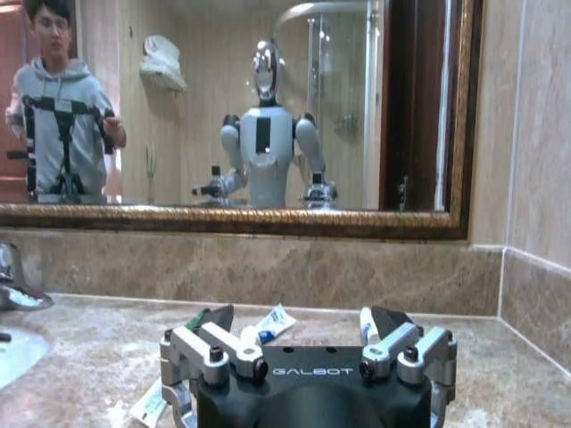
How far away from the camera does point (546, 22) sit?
1.793 ft

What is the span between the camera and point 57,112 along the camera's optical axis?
153.5 cm

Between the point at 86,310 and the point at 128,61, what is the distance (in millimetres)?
2088

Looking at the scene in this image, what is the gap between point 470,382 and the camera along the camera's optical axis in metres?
0.456

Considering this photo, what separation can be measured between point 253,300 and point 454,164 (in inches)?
20.03

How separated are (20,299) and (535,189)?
1114 mm

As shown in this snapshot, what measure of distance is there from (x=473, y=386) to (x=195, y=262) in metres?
0.585

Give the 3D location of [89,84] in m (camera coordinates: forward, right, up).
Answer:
(1.594, -1.094, 0.563)

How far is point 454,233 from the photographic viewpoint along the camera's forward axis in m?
0.647

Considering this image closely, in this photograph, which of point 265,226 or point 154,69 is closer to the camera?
point 265,226

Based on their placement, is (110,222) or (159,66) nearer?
(110,222)

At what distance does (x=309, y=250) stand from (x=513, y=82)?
20.50 inches

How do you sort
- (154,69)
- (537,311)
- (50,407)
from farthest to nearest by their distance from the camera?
(154,69), (537,311), (50,407)

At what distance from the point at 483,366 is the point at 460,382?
0.233ft

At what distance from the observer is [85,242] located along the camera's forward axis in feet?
2.397

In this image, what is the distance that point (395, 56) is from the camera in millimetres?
1690

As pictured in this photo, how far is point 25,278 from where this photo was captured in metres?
0.752

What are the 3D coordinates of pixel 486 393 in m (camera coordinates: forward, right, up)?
(0.433, 0.299, -0.196)

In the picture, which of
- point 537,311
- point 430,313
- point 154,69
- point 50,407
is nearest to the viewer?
point 50,407

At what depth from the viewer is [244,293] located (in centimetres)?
70.3

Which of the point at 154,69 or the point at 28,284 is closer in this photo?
the point at 28,284

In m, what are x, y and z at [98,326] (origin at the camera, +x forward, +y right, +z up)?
(0.604, -0.395, -0.167)

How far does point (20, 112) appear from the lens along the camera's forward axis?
58.60 inches
